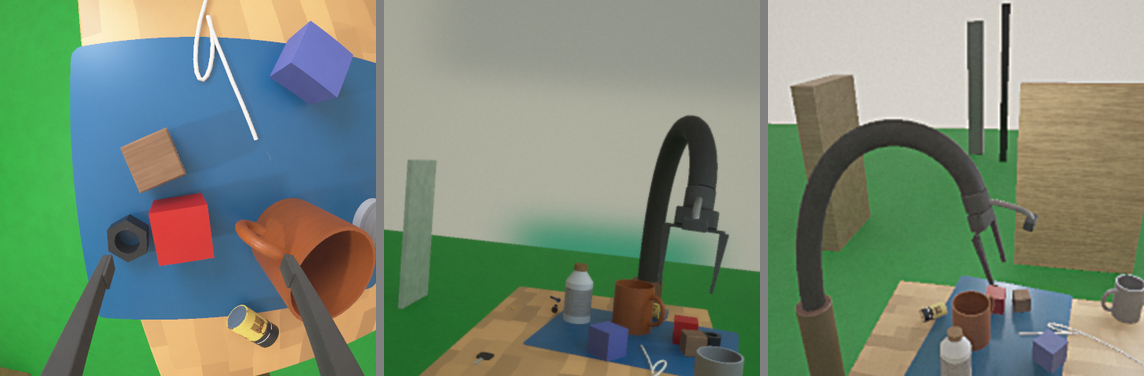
1. So how far is the mug at (325, 265) from the cube at (181, 229)?
Options: 0.042m | 0.083m | 0.318m | 0.162m
0.162m
2. How far off is the battery at (252, 326) from whoever took this picture?
Options: 0.366m | 0.245m
0.245m
3. How much is the distance from the nut at (123, 248) to the battery at (252, 326)?
Options: 0.429m | 0.691m | 0.166m | 0.267m
0.166m
4. How far away from the viewer does the nut at (123, 248) sit?
Options: 0.131m | 0.836m | 0.451m | 0.243m
0.243m
5. What's the camera's distance to the cube at (181, 229)?
Options: 0.203m | 1.517m | 0.776m | 0.397m
0.203m
6. Work out which of the block at (312, 65) and the mug at (325, 265) is closer to the camera.
Options: the mug | the block
the block
7. How much further from the lens than the spot at pixel (213, 19) is the spot at pixel (44, 48)?
Options: 0.574m | 0.908m
0.574m
8. How far is it from the block at (312, 65) over to the spot at pixel (211, 138)?
Options: 0.118m | 0.241m | 0.490m | 0.058m
0.118m
